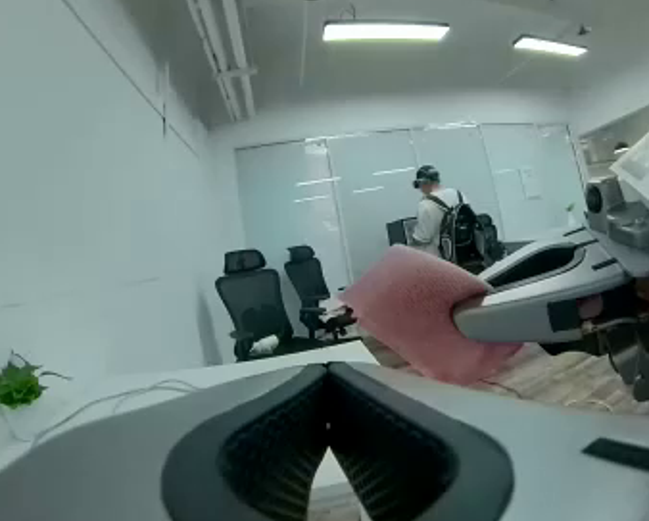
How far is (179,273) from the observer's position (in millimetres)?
1795

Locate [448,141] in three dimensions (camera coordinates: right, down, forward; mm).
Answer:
(1630, -1532, 3416)

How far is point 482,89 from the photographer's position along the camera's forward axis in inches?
136.63

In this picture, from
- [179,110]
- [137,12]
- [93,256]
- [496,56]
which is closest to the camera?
[93,256]

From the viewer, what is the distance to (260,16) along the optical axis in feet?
7.474

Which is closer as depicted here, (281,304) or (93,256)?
(93,256)

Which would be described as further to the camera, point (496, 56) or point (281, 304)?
point (496, 56)

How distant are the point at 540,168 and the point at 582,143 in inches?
52.56

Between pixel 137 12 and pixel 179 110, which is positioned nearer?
pixel 137 12

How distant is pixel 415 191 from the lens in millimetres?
3366

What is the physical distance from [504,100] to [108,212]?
488.5 cm

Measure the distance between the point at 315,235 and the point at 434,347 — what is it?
3.058 metres

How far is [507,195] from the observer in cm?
357.5

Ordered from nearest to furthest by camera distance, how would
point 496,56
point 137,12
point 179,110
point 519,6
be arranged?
point 137,12
point 179,110
point 519,6
point 496,56

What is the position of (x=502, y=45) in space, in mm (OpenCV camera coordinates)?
(2595, -3031, 3121)

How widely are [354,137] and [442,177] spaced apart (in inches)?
48.51

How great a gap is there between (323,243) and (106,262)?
7.891ft

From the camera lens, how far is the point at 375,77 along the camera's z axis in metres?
3.227

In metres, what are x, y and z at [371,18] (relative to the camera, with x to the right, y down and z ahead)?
(0.533, -2.640, 2.526)

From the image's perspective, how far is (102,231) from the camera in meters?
0.996

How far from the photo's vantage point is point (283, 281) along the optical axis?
3119 millimetres

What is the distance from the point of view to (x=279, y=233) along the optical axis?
3162 mm

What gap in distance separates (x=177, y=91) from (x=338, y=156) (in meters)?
1.865
